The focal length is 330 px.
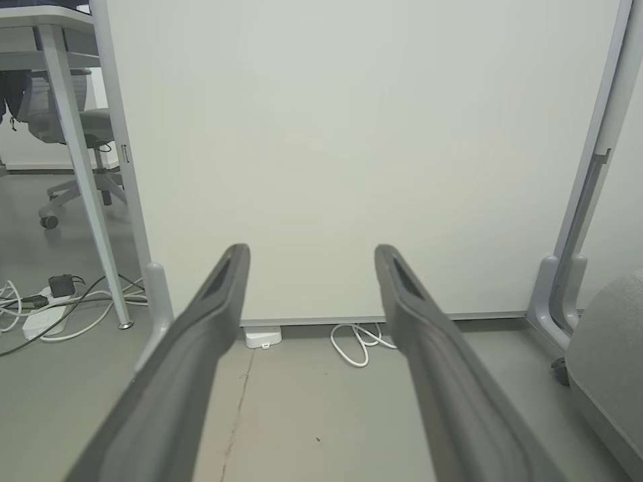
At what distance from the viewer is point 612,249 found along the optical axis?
0.82 metres

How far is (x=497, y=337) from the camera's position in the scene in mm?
904

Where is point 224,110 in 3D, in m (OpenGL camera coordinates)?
(-0.193, 0.260, -0.642)

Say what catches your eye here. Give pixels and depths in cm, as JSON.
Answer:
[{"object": "desk leg", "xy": [85, 181], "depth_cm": 81.7}]

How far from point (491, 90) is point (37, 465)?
1125 mm

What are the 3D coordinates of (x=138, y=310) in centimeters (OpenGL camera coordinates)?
(-56.9, -21.7, -101.9)

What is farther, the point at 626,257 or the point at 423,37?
the point at 626,257

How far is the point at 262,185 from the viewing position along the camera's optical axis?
70.7 centimetres

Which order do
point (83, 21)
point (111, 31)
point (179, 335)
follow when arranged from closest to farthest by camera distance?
1. point (179, 335)
2. point (111, 31)
3. point (83, 21)

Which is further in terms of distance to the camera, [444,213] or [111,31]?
[444,213]

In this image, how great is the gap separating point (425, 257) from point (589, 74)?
0.51 metres

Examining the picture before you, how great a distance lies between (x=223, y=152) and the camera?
675 millimetres

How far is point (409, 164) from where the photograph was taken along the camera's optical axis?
27.63 inches

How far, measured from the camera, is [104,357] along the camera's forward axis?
831mm

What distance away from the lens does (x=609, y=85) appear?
65.3 cm

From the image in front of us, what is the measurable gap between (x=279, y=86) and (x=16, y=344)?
3.205 ft

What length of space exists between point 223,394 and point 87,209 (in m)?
0.59

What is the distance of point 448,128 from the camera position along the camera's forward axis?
0.67 m
